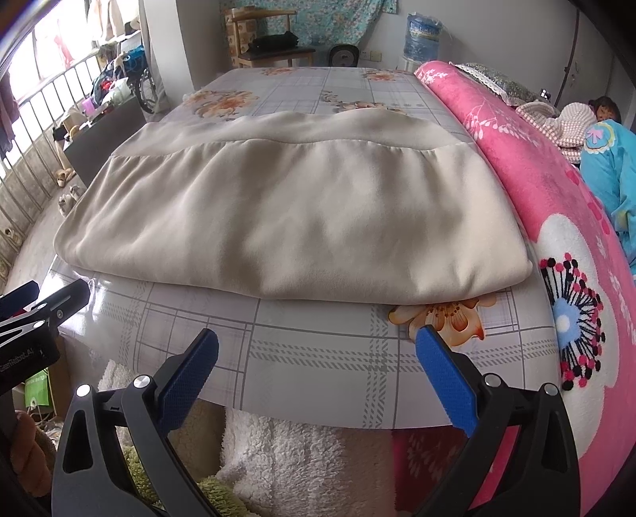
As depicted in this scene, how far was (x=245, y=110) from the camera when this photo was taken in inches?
14.08

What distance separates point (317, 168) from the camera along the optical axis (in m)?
0.204

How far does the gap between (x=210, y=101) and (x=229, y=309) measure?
0.476m

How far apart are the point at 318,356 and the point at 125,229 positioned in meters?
0.215

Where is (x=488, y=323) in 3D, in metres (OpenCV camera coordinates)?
(0.132, 0.047, 0.148)

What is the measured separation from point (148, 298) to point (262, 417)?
0.136 metres

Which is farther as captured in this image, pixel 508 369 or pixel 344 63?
pixel 344 63

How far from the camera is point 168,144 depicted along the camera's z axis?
24.4 cm

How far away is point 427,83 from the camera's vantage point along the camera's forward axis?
1.738ft

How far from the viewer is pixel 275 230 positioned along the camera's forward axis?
6.85 inches

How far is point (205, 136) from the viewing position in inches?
9.21

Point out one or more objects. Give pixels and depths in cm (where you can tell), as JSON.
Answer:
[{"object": "large beige garment", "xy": [294, 223], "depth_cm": 17.8}, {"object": "rolled pink blanket", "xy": [557, 199]}]

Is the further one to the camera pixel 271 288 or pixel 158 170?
pixel 158 170

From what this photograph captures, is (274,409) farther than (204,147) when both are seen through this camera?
No

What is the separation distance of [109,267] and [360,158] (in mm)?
253

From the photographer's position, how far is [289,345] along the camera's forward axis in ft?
0.516

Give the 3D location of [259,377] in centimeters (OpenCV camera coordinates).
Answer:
(-3.7, 7.6, 14.6)

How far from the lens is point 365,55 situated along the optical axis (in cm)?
139.1
